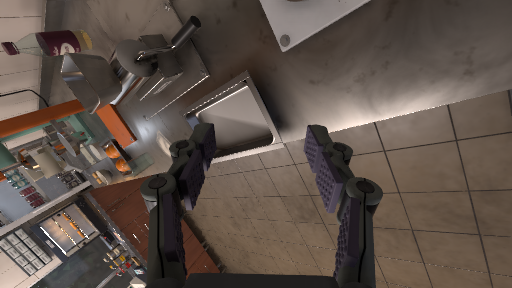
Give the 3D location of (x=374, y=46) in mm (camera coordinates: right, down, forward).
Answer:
(170, -140, 294)

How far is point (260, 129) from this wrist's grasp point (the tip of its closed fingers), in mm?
341

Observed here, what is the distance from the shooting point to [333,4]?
0.284 metres

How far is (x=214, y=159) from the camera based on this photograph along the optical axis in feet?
1.902

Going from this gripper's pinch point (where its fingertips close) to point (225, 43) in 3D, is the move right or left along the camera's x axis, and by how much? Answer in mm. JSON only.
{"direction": "left", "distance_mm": 65}

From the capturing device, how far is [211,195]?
2.563 meters

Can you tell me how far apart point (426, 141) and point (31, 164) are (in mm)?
1660

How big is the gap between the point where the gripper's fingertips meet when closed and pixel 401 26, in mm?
276

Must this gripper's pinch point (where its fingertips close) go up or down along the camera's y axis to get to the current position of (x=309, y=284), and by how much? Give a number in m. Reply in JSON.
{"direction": "down", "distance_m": 0.032}

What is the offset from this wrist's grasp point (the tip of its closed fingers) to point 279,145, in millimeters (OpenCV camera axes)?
(46, 0, 290)

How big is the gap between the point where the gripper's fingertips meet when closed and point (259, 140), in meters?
0.351

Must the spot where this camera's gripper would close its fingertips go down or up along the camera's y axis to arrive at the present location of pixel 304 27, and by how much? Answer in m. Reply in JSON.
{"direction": "up", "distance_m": 0.182}

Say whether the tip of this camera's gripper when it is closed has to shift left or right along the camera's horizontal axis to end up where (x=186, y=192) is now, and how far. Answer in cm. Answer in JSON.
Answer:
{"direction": "left", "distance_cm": 3.7}

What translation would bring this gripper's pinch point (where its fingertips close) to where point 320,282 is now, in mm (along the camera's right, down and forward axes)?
(13, 32, -89)

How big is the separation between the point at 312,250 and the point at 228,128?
1946 mm

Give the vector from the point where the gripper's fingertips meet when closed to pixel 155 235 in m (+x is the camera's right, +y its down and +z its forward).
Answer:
(-0.040, 0.031, -0.063)

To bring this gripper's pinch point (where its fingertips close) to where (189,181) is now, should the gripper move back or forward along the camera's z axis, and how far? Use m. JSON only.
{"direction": "back", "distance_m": 0.041}

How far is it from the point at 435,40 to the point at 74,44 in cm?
90.1

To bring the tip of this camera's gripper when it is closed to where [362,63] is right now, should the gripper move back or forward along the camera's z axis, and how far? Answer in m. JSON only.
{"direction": "forward", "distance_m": 0.172}

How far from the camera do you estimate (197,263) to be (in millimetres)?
3143
